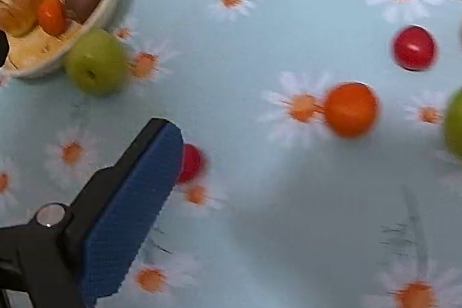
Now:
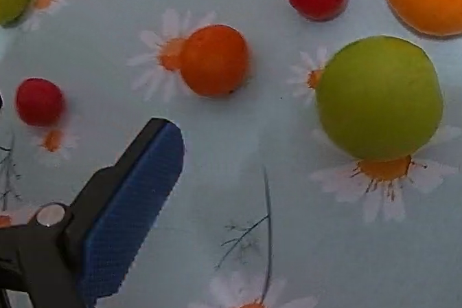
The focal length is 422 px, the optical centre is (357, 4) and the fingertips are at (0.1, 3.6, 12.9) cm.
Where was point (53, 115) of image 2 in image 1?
[192, 173]
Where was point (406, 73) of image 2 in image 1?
out of view
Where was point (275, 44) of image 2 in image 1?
[388, 91]
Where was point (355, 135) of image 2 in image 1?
out of view
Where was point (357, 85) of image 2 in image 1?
out of view
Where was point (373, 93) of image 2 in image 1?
out of view
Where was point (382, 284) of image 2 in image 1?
out of view
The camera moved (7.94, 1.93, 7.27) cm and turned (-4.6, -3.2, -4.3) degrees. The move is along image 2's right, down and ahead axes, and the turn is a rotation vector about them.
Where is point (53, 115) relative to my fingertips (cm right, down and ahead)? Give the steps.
In image 1: (192, 173)
Lens distortion: too large to triangulate
Depth ≈ 19.8 cm
Right of the camera ≈ -18.2 cm
Down from the camera ≈ 6.7 cm
Offset = (right, down, depth) − fingertips = (-18.2, 6.7, 19.8) − (0.1, 3.6, 12.9) = (-18.3, 3.1, 6.9) cm
If I closed now, would that point be between the fingertips? no
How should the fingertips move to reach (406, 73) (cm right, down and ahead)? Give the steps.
In image 1: out of view, so can't triangulate
Depth ≈ 15.9 cm
Right of the camera = (x − centre x) × depth ÷ focal length = (406 − 357) × 15.9 ÷ 422 = 1.8 cm
Down from the camera = (y − centre y) × depth ÷ focal length = (73 − 4) × 15.9 ÷ 422 = 2.6 cm
Offset = (right, down, depth) − fingertips = (1.8, 2.6, 15.9) − (0.1, 3.6, 12.9) = (1.7, -1.0, 3.0) cm
If I closed now, would that point be between the fingertips? no
